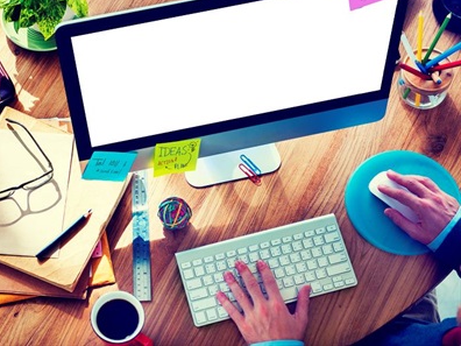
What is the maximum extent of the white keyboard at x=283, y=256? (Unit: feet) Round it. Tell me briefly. Maybe 1 foot.
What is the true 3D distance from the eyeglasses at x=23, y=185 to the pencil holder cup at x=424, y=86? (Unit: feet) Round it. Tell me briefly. Just about 2 feet.
